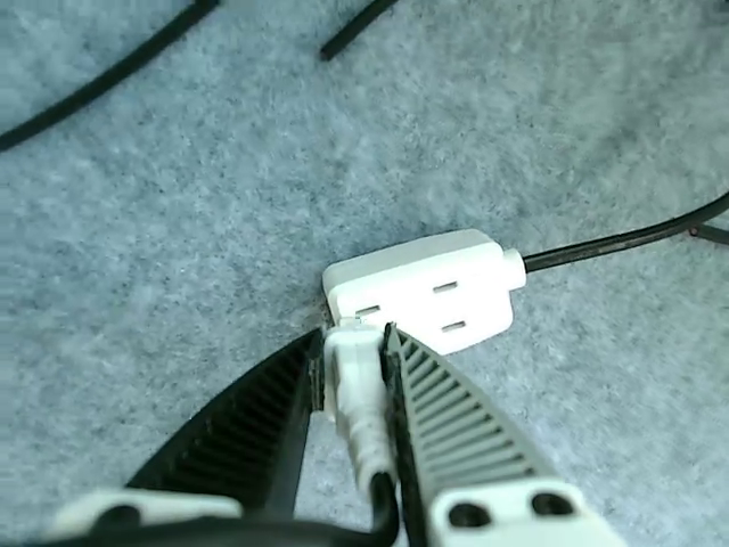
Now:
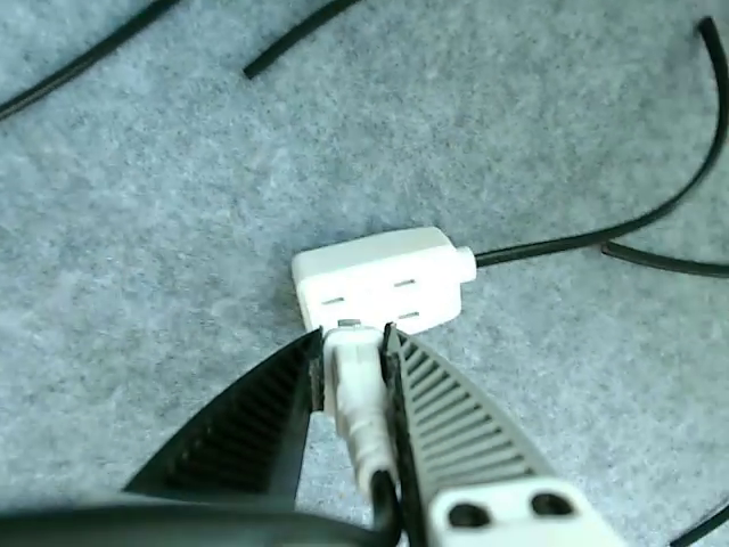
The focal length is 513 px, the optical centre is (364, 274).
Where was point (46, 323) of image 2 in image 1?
[116, 347]
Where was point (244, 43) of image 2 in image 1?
[319, 21]
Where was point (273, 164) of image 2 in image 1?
[354, 155]
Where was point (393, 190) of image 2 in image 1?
[477, 178]
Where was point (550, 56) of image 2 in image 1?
[633, 22]
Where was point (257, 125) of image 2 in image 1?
[335, 112]
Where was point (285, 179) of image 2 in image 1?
[365, 171]
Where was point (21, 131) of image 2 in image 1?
[84, 131]
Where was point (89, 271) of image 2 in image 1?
[161, 287]
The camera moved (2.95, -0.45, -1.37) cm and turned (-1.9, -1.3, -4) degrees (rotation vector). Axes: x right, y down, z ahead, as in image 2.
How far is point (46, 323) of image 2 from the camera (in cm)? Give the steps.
Match in image 1: (116, 347)
Lens distortion: small
Corrected for the turn = (116, 347) rotated by (1.9, 1.3, 4) degrees = (127, 312)
Disparity in x = 127 - 46 = 81 px
Pixels from centre = 127 - 364 = -237 px
Depth = (focal length · move right - pixels from centre · move ahead) / disparity = (513 · 2.95 - (-237) · (-1.37)) / 81 = (1513.35 - 324.69) / 81 = 1188.66 / 81 = 14.7 cm
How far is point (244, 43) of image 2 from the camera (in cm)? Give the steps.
Match in image 1: (319, 21)
Lens distortion: small
Corrected for the turn = (319, 21) rotated by (1.9, 1.3, 4) degrees = (349, -2)
Disparity in x = 349 - 244 = 105 px
Pixels from centre = 349 - 364 = -15 px
Depth = (focal length · move right - pixels from centre · move ahead) / disparity = (513 · 2.95 - (-15) · (-1.37)) / 105 = (1513.35 - 20.55) / 105 = 1492.8 / 105 = 14.2 cm
